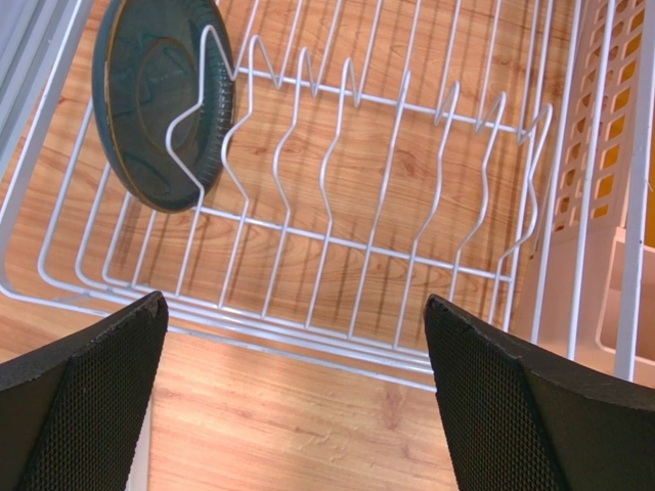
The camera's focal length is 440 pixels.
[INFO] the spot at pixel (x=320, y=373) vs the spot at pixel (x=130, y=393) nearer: The spot at pixel (x=130, y=393)
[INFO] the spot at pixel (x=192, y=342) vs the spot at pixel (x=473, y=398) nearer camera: The spot at pixel (x=473, y=398)
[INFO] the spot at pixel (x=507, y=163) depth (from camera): 35.5 centimetres
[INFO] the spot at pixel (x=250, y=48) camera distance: 34.9 centimetres
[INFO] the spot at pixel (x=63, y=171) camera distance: 31.8 centimetres
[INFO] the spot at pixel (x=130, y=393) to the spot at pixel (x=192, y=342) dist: 20.1 centimetres
